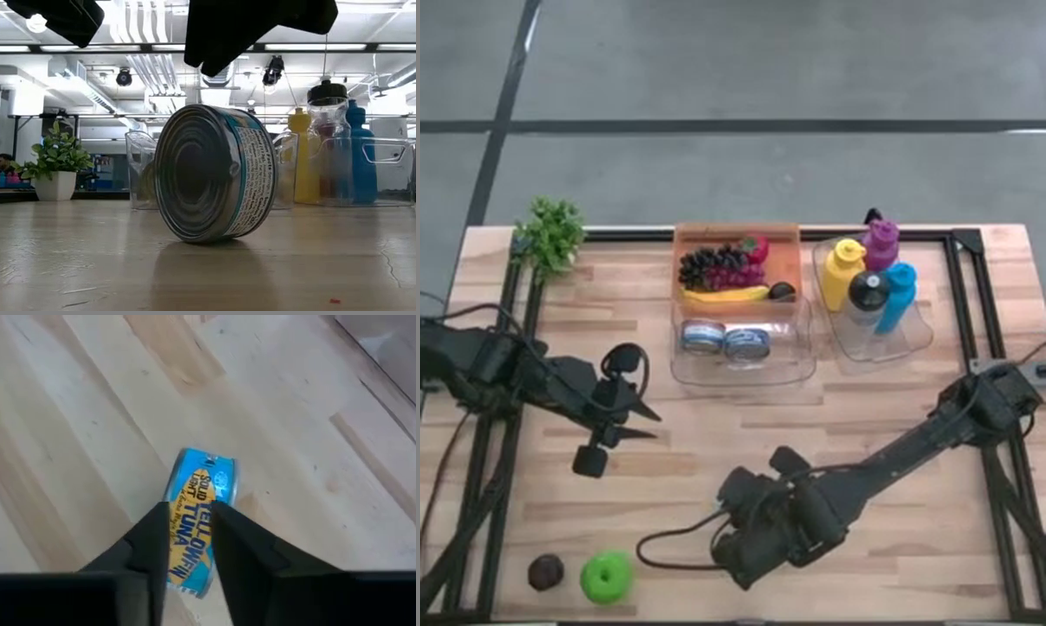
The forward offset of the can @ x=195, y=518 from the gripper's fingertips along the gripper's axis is 0.02 m.
